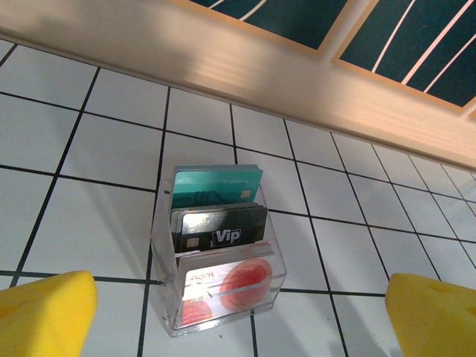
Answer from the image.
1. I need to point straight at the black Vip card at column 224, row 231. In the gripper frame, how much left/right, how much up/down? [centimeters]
Left 1.4 cm, down 8.9 cm
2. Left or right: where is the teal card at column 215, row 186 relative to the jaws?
Left
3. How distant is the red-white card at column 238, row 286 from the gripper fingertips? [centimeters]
17.0 cm
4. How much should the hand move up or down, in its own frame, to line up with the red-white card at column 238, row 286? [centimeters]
Down 12.3 cm
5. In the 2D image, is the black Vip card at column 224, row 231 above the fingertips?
Yes
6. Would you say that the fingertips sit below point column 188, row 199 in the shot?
Yes
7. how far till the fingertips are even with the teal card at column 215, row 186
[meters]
0.173 m
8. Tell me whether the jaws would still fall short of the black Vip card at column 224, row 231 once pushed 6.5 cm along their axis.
Yes
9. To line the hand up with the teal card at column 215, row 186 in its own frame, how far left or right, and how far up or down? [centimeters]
Left 2.2 cm, down 5.4 cm
